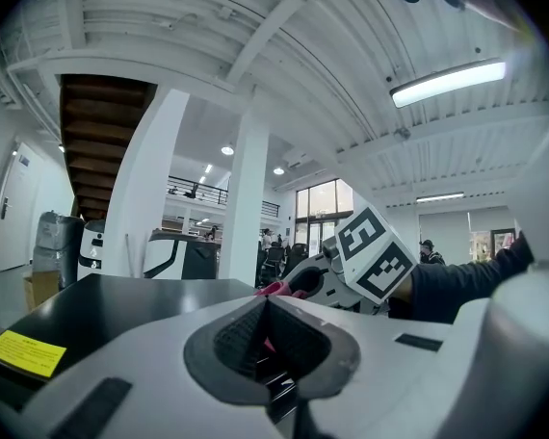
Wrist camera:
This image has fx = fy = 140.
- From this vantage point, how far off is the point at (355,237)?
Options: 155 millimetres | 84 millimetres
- 155 millimetres
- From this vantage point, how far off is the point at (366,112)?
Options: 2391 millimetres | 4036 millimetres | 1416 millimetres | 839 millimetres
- 1416 millimetres
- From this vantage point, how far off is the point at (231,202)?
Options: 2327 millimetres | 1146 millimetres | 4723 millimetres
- 1146 millimetres
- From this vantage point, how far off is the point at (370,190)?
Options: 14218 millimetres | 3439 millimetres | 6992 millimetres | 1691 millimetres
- 3439 millimetres
